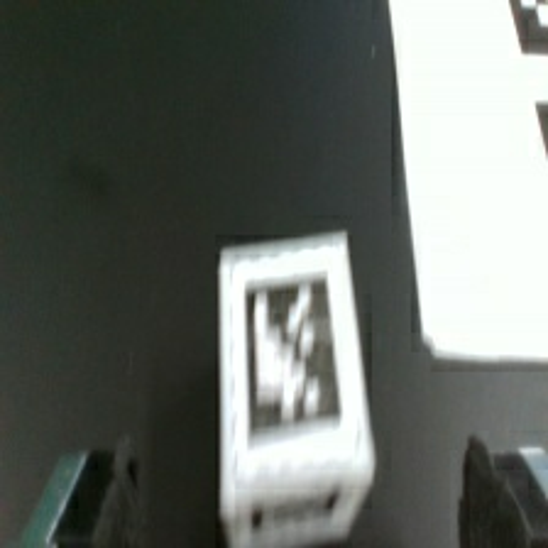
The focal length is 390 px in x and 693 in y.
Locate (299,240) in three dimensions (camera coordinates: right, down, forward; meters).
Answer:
(0.007, -0.005, 0.128)

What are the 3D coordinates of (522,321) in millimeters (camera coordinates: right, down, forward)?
(76, 9, 121)

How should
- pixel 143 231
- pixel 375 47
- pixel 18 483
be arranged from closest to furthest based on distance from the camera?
1. pixel 18 483
2. pixel 143 231
3. pixel 375 47

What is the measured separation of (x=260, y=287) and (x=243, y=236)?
41mm

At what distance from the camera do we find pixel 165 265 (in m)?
0.12

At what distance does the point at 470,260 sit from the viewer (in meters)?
0.13

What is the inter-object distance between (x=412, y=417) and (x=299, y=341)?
4.6cm

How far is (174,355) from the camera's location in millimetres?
115

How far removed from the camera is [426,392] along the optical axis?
0.11 m

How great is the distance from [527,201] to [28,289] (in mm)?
165

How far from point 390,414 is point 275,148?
0.07m

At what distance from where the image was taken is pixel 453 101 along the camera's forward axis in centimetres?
14.8

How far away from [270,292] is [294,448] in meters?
0.02

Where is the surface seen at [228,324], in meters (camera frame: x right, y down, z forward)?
(-0.011, 0.007, 0.085)

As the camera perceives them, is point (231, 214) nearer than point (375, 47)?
Yes

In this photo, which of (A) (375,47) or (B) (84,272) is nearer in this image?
(B) (84,272)

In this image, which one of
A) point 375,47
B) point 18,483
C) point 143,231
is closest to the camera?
point 18,483

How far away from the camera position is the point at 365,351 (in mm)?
117

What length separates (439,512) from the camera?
0.341ft

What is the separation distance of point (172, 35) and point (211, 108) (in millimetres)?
28

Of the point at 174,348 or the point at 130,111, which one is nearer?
the point at 174,348

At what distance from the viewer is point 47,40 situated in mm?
151

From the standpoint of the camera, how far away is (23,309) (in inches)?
4.64
